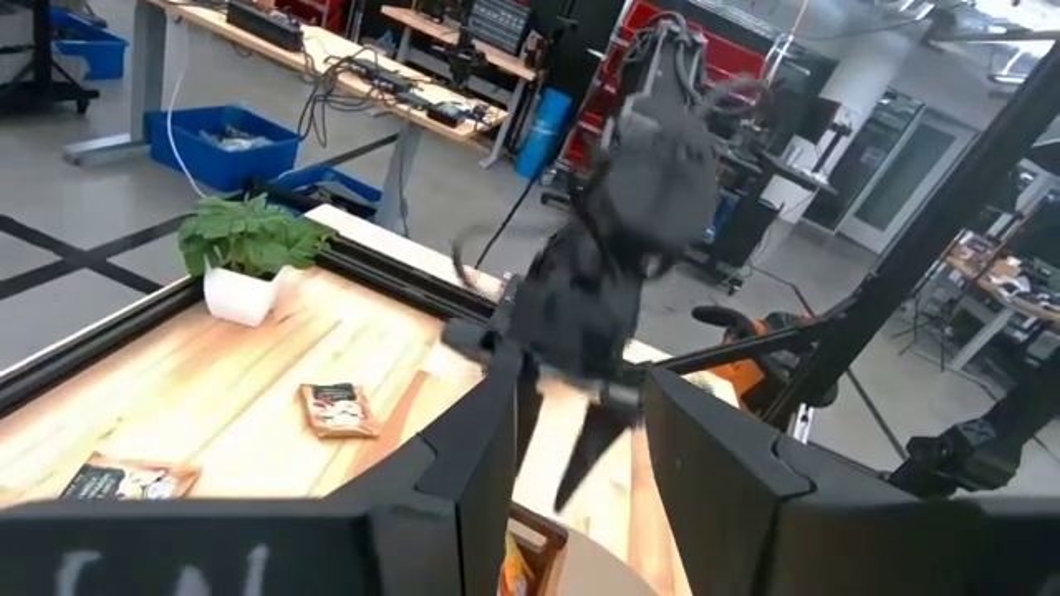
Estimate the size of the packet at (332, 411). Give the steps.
Actual size ≈ 6.1 cm
Edge pixels: (305, 411), (370, 411)
Size in pixels = 370 − 305 = 65 px
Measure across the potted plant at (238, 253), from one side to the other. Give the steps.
Actual size ≈ 11.6 cm
Edge pixels: (206, 293), (276, 207)
Size in pixels = √((276 − 206)² + (293 − 207)²) = 111 px
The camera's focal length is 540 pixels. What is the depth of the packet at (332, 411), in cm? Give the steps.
Depth = focal length × actual size ÷ size in pixels = 540 × 6.1 ÷ 65 = 50.7 cm
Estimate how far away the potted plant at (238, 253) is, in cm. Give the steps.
Depth = focal length × actual size ÷ size in pixels = 540 × 11.6 ÷ 111 = 56.4 cm
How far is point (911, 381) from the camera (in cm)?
388.4
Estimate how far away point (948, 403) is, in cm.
381.7
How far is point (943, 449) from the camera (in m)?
0.734
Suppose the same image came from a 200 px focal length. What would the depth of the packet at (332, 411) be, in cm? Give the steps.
Depth = focal length × actual size ÷ size in pixels = 200 × 6.1 ÷ 65 = 18.8 cm
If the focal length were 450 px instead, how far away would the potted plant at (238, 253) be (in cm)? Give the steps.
Depth = focal length × actual size ÷ size in pixels = 450 × 11.6 ÷ 111 = 47.0 cm
